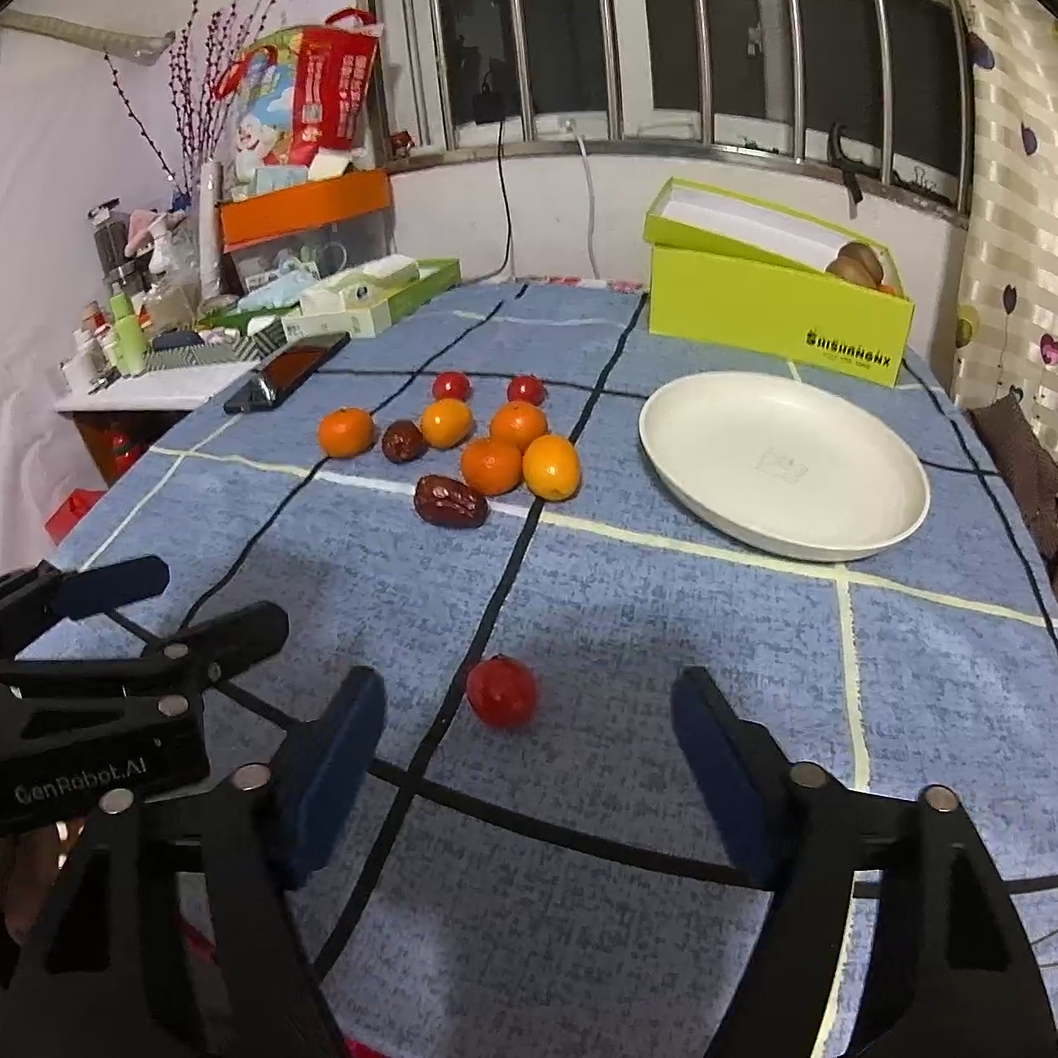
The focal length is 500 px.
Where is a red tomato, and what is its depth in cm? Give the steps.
Pixel: (502, 684)
Edges: (500, 655), (500, 727)
Apparent size = 727 − 655 = 72 px
Physical size ≈ 2.8 cm
Distance = focal length × physical size ÷ apparent size = 500 × 2.8 ÷ 72 = 19.4 cm
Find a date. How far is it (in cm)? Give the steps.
Pixel: (443, 501)
Edges: (414, 494), (487, 512)
Apparent size = √((487 − 414)² + (512 − 494)²) = 75 px
Physical size ≈ 4.1 cm
Distance = focal length × physical size ÷ apparent size = 500 × 4.1 ÷ 75 = 27.3 cm
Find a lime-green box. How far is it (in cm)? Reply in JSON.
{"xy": [719, 288], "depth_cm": 40.8}
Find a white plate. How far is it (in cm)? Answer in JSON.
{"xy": [782, 465], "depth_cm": 28.6}
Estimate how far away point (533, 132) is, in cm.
59.8
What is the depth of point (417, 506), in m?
0.269
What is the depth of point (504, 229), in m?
0.713
